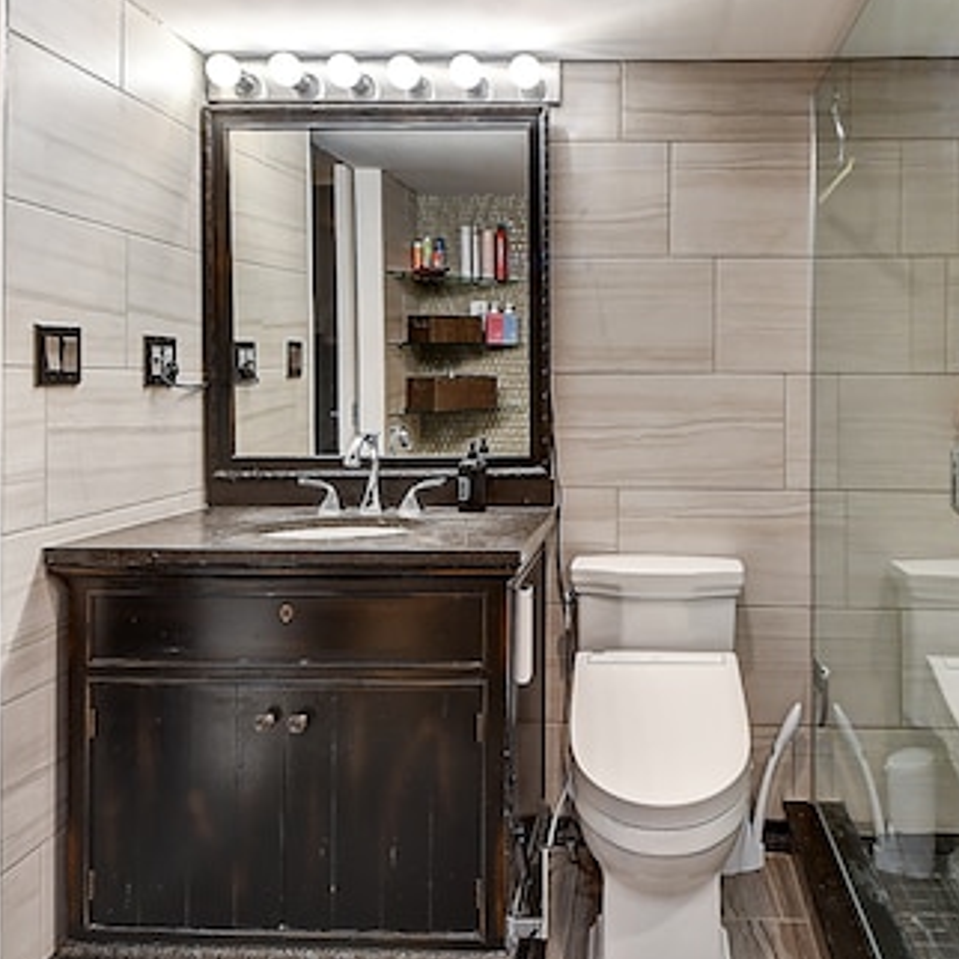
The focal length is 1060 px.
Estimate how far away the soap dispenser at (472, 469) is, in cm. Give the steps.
Edge pixels: (474, 438), (470, 511)
Physical span ~ 18.9 cm
Span in pixels = sqrt((474 - 470)**2 + (511 - 438)**2) = 73 px
Depth = focal length * physical span / span in pixels = 1060 * 18.9 / 73 = 274.4 cm
